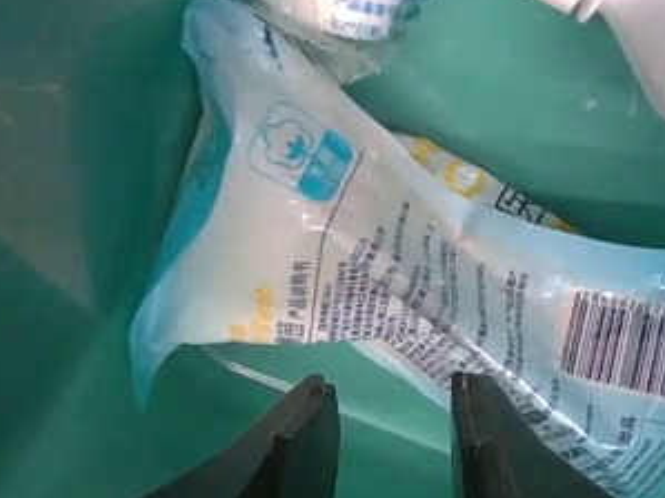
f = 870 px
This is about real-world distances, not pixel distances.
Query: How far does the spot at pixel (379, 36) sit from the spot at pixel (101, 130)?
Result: approx. 51 millimeters
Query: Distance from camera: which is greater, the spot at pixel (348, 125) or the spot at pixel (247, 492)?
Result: the spot at pixel (348, 125)
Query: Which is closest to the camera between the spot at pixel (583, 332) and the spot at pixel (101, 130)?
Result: the spot at pixel (101, 130)
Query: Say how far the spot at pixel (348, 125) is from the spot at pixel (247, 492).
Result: approx. 87 millimeters
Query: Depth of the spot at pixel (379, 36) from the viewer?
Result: approx. 156 millimeters
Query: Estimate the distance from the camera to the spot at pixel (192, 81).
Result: approx. 170 millimeters
